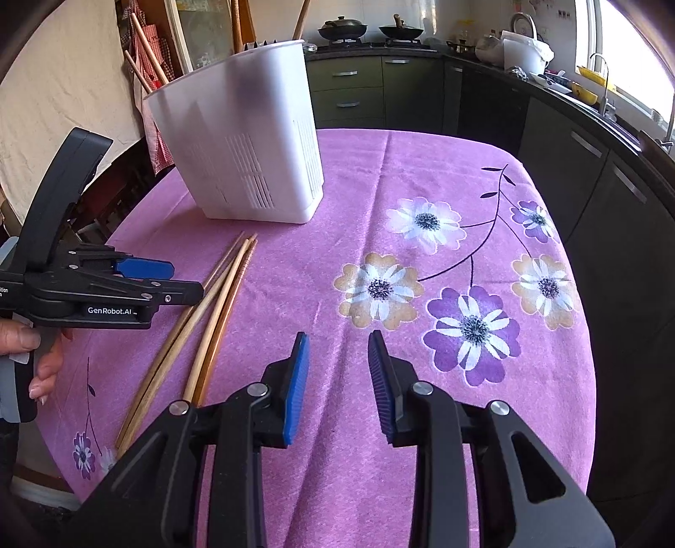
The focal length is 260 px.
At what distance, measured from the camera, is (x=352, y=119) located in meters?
1.483

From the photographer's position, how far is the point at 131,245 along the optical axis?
0.869 ft

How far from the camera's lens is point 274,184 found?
0.650 ft

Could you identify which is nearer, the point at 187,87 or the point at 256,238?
the point at 187,87

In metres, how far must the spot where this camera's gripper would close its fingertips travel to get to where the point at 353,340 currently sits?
0.033

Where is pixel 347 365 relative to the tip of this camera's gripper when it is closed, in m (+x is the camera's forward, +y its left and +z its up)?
(0.022, -0.006, -0.016)

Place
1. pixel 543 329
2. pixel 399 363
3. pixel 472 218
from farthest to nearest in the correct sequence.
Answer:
pixel 472 218
pixel 543 329
pixel 399 363

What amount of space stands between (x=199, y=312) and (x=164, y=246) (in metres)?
0.125

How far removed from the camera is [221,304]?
0.186 metres

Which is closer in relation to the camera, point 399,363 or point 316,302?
point 399,363

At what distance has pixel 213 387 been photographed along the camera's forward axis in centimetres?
14.9

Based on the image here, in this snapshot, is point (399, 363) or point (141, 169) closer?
point (399, 363)

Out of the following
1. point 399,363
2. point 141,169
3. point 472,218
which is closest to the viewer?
point 399,363

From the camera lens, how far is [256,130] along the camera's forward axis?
0.157m

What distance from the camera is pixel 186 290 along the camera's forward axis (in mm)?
172

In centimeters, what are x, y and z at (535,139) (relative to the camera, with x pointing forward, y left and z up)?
(59.7, -68.7, 47.8)

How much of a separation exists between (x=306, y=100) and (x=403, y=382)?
0.195 m

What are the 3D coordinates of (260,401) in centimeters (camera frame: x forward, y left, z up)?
(7.4, 2.4, -3.9)

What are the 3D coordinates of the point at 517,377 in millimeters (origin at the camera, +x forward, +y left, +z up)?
(127, -116, -63)

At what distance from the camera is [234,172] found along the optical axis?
196mm

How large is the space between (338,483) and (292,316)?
0.113 m

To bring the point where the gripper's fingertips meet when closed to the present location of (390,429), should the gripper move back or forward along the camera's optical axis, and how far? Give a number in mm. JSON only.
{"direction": "back", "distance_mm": 63}

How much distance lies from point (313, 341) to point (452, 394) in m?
0.093

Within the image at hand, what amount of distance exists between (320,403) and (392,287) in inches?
3.65

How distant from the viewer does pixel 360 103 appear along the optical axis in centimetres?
137.9

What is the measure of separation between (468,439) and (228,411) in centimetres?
7.5

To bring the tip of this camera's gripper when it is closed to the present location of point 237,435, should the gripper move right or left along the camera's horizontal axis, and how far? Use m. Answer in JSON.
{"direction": "left", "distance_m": 0.028}
